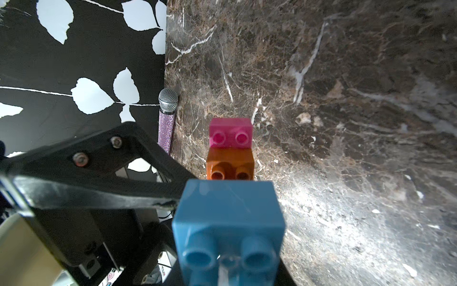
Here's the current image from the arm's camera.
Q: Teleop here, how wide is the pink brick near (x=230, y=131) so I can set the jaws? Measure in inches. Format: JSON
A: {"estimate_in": 0.8}
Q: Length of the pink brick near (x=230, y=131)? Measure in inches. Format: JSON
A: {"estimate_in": 1.2}
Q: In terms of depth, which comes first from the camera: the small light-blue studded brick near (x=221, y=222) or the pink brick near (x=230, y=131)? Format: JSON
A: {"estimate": "small light-blue studded brick"}
